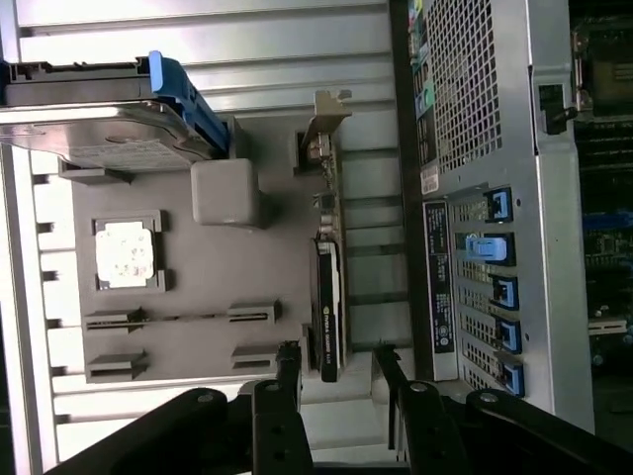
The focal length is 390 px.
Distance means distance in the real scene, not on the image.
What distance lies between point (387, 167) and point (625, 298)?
0.709 ft

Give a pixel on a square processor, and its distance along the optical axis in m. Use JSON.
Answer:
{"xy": [125, 254], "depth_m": 0.296}

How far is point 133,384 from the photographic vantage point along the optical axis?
0.324 m

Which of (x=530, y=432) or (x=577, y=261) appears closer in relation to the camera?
(x=530, y=432)

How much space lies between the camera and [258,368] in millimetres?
297

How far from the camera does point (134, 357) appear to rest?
0.301 m

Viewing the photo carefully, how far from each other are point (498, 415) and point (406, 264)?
0.758 ft

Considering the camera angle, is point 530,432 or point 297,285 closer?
point 530,432

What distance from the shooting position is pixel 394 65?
0.302 metres

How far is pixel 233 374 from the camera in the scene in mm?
312

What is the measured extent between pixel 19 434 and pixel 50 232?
0.171m

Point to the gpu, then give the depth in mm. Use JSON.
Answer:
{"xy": [330, 287], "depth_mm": 240}

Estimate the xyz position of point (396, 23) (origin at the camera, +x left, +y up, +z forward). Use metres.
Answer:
(-0.063, 0.170, 0.300)

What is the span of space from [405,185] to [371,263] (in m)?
0.069

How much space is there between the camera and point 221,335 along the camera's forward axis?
1.030 feet

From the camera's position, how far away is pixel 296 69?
12.50 inches

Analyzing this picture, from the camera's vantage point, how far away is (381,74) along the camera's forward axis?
0.317 m

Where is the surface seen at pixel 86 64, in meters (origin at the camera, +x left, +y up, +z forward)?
(0.098, 0.076, 0.164)

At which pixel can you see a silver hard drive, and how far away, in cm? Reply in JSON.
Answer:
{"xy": [110, 138], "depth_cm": 19.9}

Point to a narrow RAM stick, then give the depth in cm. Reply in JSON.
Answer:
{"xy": [178, 317], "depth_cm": 30.8}
